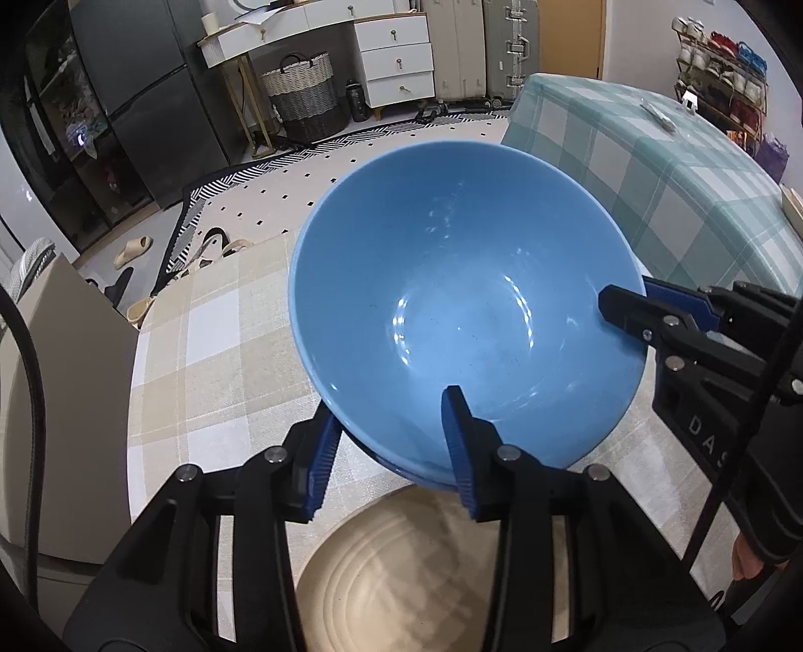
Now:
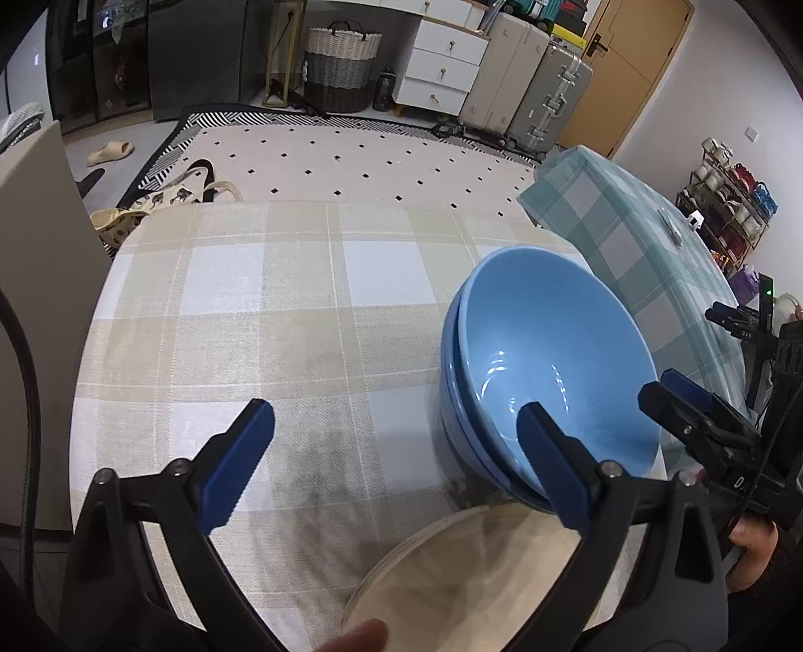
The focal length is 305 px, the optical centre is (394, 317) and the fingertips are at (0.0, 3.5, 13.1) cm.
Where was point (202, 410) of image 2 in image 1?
[208, 432]
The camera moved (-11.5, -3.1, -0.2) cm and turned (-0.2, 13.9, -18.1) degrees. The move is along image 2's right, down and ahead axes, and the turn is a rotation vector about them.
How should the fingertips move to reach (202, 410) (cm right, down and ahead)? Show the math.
Match in image 1: (208, 432)
Lens distortion: too large to triangulate
Depth ~ 19.4 cm
Right of the camera ~ -14.9 cm
Down from the camera ~ 7.2 cm
From the fingertips = (right, down, depth) - fingertips = (-14.9, 7.2, 19.4) - (0.0, 3.5, 13.1) = (-14.9, 3.7, 6.3) cm
Between the fingers? no
